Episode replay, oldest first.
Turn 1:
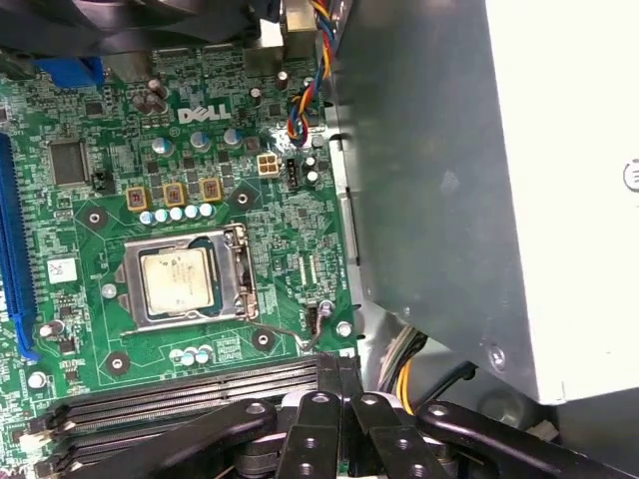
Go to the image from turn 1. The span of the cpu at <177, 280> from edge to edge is 0.034 meters.
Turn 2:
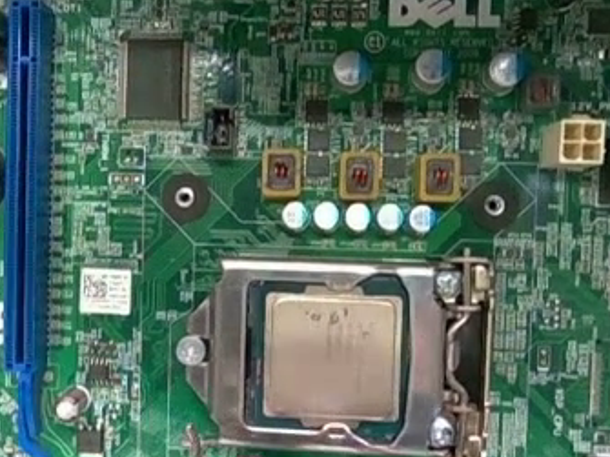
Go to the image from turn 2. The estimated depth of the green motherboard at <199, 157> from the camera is 0.181 meters.
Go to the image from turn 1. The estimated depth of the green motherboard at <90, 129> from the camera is 0.201 meters.
